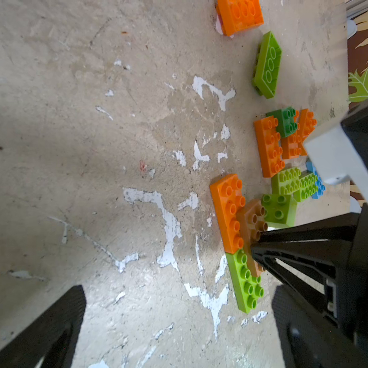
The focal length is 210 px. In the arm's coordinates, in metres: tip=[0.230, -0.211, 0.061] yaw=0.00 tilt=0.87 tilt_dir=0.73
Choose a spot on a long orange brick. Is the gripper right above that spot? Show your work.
Long orange brick: pixel (227, 210)
Going straight down, the gripper lands at: (130, 268)
Offset right in the image ≈ 0.088 m
Offset up in the image ≈ 0.031 m
Image right, in the arm's axes = (cos(yaw), sin(yaw)) = (cos(0.00), sin(0.00)) = (1.000, 0.000)
Image up, in the arm's axes = (-sin(yaw), cos(yaw)) = (0.000, 1.000)
Move = offset right × image right + offset up × image up = 0.088 × (1.000, 0.000) + 0.031 × (0.000, 1.000) = (0.088, 0.031) m
Goal = tip + move = (0.230, -0.211) + (0.088, 0.031) = (0.318, -0.180) m
Distance to move = √(0.088² + 0.031²) = 0.093 m
Lined up (within 0.02 m)? 0.093 ≥ 0.02, so no
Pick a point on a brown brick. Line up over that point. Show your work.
Brown brick: pixel (253, 220)
Going straight down, the gripper lands at: (130, 268)
Offset right in the image ≈ 0.118 m
Offset up in the image ≈ 0.021 m
Image right, in the arm's axes = (cos(yaw), sin(yaw)) = (cos(0.00), sin(0.00)) = (1.000, 0.000)
Image up, in the arm's axes = (-sin(yaw), cos(yaw)) = (0.000, 1.000)
Move = offset right × image right + offset up × image up = 0.118 × (1.000, 0.000) + 0.021 × (0.000, 1.000) = (0.118, 0.021) m
Goal = tip + move = (0.230, -0.211) + (0.118, 0.021) = (0.348, -0.190) m
Distance to move = √(0.118² + 0.021²) = 0.120 m
Lined up before moving (within 0.02 m)? 0.120 ≥ 0.02, so no
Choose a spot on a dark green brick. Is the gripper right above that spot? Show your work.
Dark green brick: pixel (287, 122)
Going straight down, the gripper lands at: (130, 268)
Offset right in the image ≈ 0.195 m
Offset up in the image ≈ 0.126 m
Image right, in the arm's axes = (cos(yaw), sin(yaw)) = (cos(0.00), sin(0.00)) = (1.000, 0.000)
Image up, in the arm's axes = (-sin(yaw), cos(yaw)) = (0.000, 1.000)
Move = offset right × image right + offset up × image up = 0.195 × (1.000, 0.000) + 0.126 × (0.000, 1.000) = (0.195, 0.126) m
Goal = tip + move = (0.230, -0.211) + (0.195, 0.126) = (0.425, -0.085) m
Distance to move = √(0.195² + 0.126²) = 0.232 m
Lined up (within 0.02 m)? 0.232 ≥ 0.02, so no
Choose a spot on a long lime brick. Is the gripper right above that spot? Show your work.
Long lime brick: pixel (245, 283)
Going straight down, the gripper lands at: (130, 268)
Offset right in the image ≈ 0.120 m
Offset up in the image ≈ -0.039 m
Image right, in the arm's axes = (cos(yaw), sin(yaw)) = (cos(0.00), sin(0.00)) = (1.000, 0.000)
Image up, in the arm's axes = (-sin(yaw), cos(yaw)) = (0.000, 1.000)
Move = offset right × image right + offset up × image up = 0.120 × (1.000, 0.000) + (-0.039) × (0.000, 1.000) = (0.120, -0.039) m
Goal = tip + move = (0.230, -0.211) + (0.120, -0.039) = (0.350, -0.250) m
Distance to move = √(0.120² + (-0.039)²) = 0.126 m
Lined up (within 0.02 m)? 0.126 ≥ 0.02, so no
